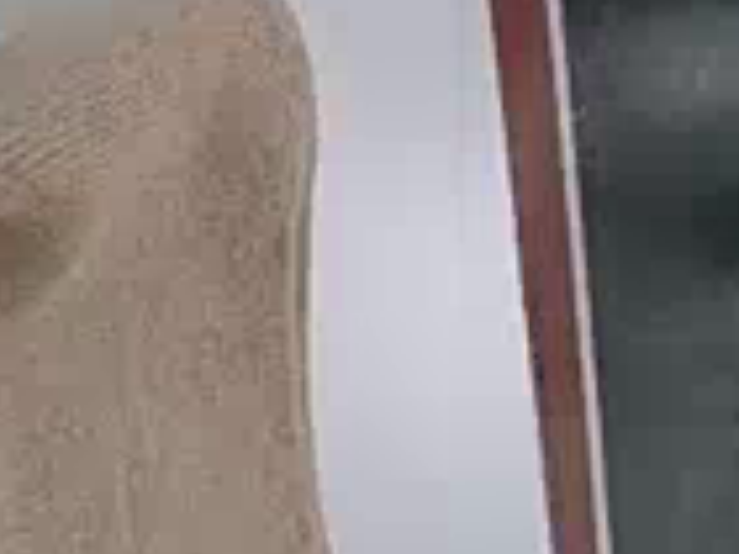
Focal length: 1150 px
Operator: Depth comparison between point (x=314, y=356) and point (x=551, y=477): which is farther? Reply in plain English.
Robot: My answer is point (x=551, y=477).
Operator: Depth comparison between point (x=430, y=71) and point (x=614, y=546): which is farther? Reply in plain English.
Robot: My answer is point (x=614, y=546).
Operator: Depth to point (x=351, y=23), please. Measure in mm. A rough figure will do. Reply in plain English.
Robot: Maybe 406 mm.
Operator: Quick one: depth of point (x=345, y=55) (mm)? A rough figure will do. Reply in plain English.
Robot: About 402 mm.
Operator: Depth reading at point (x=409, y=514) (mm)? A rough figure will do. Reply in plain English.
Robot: Estimated at 449 mm.
